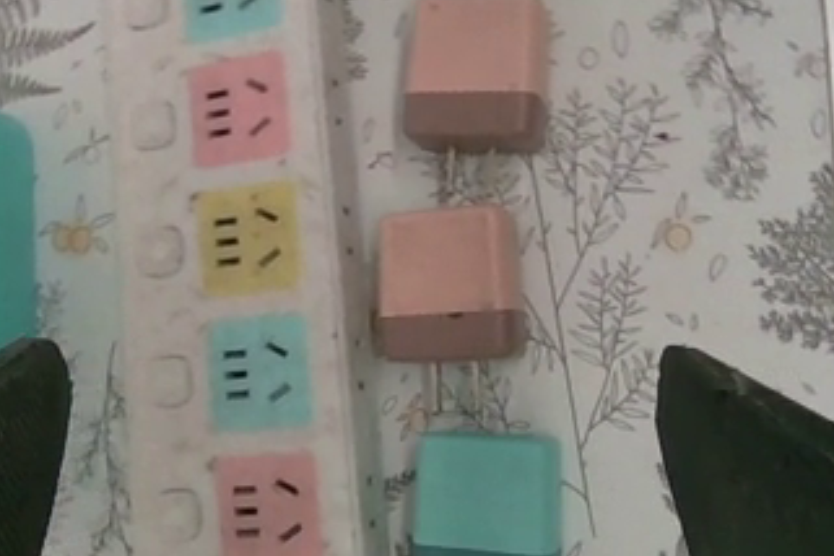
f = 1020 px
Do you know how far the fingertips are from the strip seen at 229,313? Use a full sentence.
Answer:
The straight-line distance between the gripper tips and the strip seen at 229,313 is 17.6 cm.
